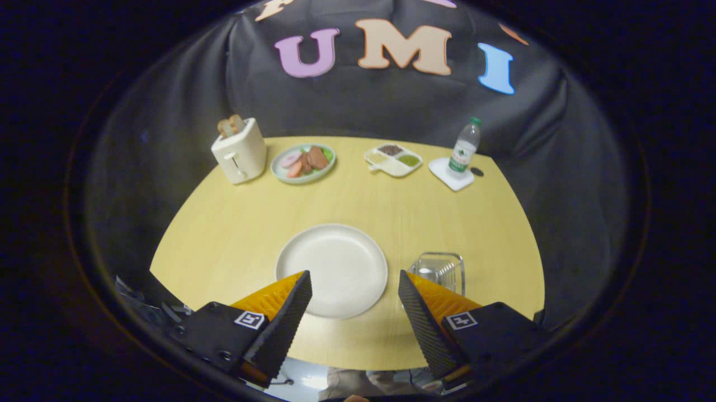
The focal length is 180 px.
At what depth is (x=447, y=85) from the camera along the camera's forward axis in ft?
1.550

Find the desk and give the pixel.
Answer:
[235, 223]

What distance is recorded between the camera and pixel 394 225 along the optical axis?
391 mm

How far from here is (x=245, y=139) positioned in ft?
1.232

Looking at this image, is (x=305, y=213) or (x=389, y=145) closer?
(x=305, y=213)

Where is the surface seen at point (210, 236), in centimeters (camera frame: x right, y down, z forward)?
(-39.4, 8.3, 34.7)

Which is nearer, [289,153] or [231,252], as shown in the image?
[231,252]

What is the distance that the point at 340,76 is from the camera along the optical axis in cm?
50.0

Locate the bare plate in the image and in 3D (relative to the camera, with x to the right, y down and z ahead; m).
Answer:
(331, 270), at (-0.057, 0.131, 0.315)

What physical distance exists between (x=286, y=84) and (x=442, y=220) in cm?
78.6

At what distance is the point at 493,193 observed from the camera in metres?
0.471

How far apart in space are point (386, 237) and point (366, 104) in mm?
574

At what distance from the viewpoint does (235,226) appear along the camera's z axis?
37.3 cm

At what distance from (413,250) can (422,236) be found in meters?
0.044

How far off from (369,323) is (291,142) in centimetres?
67.9

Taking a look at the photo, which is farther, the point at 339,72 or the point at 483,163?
the point at 483,163

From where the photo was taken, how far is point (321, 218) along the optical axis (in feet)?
1.309

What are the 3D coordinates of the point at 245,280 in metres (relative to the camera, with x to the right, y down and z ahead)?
(-0.238, 0.169, 0.292)

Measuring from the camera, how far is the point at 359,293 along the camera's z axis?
28.9 cm
